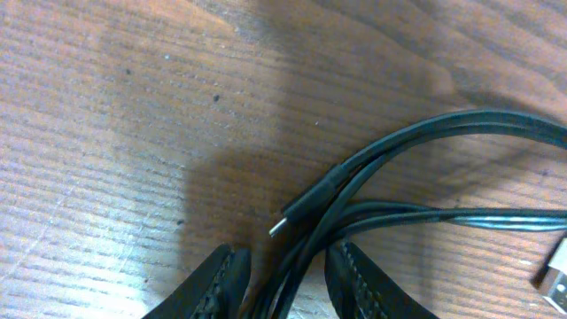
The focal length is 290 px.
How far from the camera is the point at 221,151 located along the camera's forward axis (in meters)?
0.097

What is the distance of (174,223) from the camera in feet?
0.314

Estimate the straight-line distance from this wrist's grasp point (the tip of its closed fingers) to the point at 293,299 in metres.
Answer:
0.016

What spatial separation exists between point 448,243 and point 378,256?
2.8 centimetres

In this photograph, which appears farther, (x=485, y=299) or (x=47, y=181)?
(x=485, y=299)

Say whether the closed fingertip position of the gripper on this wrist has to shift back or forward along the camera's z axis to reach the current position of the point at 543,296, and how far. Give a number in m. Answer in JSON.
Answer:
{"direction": "forward", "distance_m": 0.018}

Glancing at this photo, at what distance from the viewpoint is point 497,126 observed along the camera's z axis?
0.353 feet

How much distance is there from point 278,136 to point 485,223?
85mm

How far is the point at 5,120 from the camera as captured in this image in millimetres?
89

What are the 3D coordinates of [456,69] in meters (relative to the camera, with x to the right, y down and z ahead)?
(0.063, -0.034, 0.106)

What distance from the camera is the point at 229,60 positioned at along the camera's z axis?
0.096m

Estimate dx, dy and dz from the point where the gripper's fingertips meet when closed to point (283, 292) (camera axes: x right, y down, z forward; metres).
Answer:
(0.000, 0.012, 0.003)

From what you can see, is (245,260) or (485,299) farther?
(485,299)

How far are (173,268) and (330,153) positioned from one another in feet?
0.217

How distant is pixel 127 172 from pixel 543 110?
0.155m

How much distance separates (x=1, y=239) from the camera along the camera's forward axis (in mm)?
89

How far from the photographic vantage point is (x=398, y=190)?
0.343 feet

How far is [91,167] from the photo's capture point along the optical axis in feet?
0.302

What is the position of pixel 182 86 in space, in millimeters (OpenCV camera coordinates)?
(-34, -24, 95)

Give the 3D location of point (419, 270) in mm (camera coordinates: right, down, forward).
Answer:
(50, 41, 107)

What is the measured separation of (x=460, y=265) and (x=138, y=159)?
123mm

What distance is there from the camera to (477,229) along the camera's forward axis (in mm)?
109

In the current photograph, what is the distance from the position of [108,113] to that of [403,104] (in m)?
0.101

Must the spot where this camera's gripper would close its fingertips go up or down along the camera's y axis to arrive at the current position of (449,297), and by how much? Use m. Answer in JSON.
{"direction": "down", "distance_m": 0.019}
